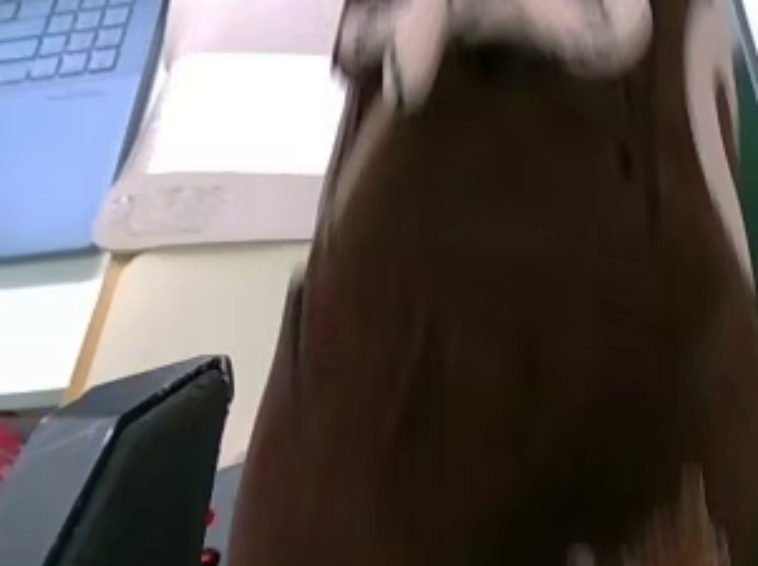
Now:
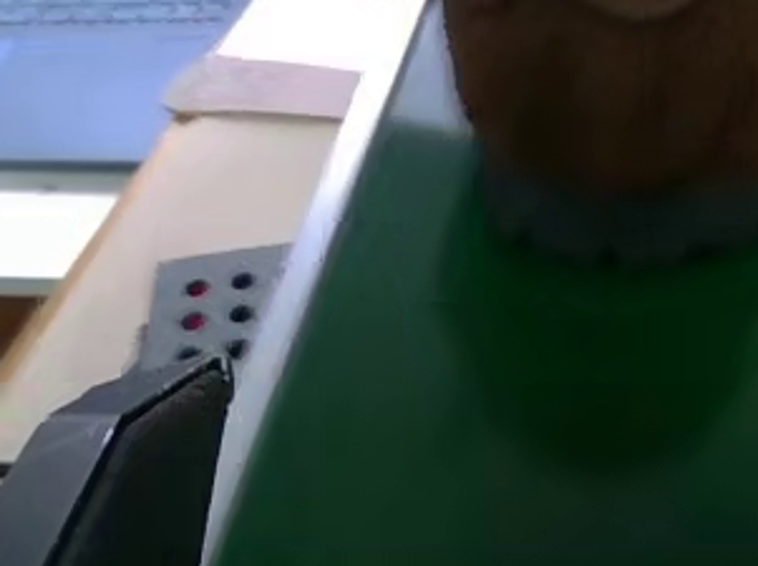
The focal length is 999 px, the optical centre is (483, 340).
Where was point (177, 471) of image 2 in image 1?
on the gripper
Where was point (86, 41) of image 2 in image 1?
out of view
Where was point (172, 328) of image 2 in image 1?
hidden
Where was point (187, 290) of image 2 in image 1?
hidden
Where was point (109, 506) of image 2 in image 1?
on the gripper
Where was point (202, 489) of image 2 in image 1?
on the gripper
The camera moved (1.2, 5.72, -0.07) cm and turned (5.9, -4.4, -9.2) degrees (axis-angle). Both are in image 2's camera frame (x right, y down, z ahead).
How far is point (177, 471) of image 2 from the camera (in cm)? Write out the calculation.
Match in image 1: it moves with the camera, so can't triangulate
Depth ≈ 8.8 cm
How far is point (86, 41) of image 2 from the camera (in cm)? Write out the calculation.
Match in image 1: out of view, so can't triangulate
Depth ≈ 50.2 cm
